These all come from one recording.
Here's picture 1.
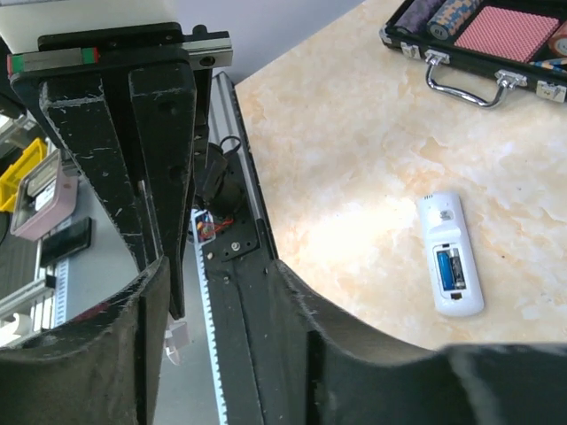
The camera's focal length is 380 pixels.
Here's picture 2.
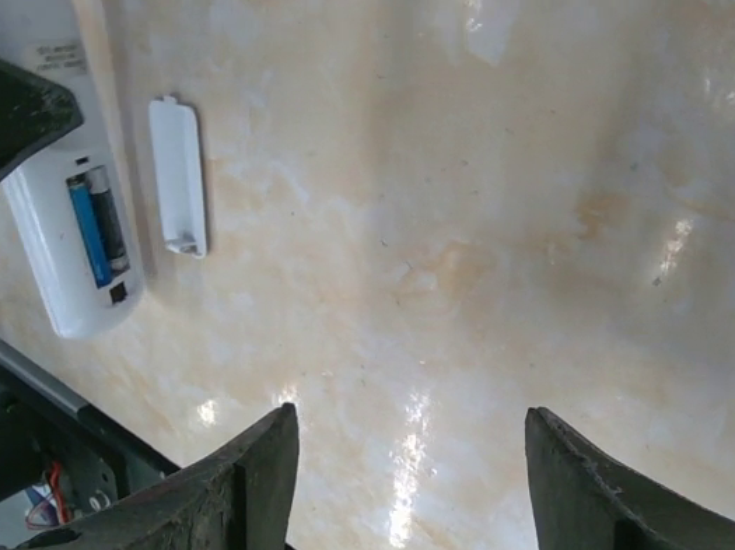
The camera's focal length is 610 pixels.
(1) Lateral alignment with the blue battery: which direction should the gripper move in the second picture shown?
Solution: left
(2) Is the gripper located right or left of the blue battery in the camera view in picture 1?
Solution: left
